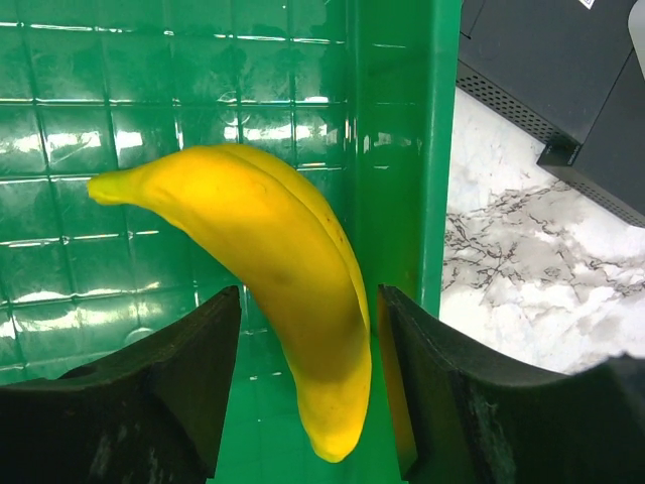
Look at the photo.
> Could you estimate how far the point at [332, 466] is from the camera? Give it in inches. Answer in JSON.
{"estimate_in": 9.5}
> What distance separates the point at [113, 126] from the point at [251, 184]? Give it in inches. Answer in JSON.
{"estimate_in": 3.2}
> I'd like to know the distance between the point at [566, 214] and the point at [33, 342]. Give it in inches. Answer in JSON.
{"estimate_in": 11.9}
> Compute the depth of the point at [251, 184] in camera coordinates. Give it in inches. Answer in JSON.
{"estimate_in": 4.9}
